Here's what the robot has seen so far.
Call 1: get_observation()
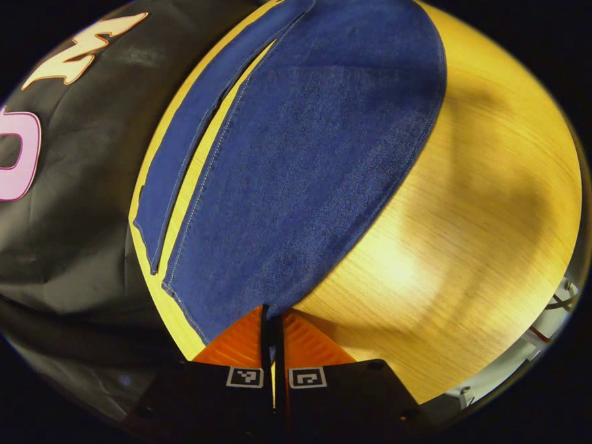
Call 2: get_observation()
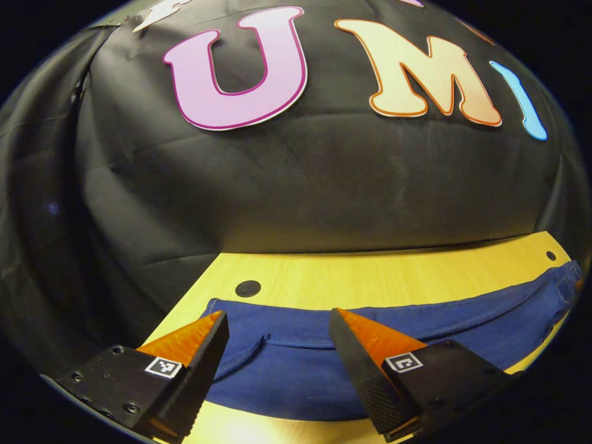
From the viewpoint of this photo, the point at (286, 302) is 35.8 cm away.
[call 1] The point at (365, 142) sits 11.3 cm from the camera.
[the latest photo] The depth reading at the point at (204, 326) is 10.9 cm.
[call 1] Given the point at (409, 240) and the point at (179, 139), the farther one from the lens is the point at (179, 139).
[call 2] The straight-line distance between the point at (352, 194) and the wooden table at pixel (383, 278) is 19.4 cm.
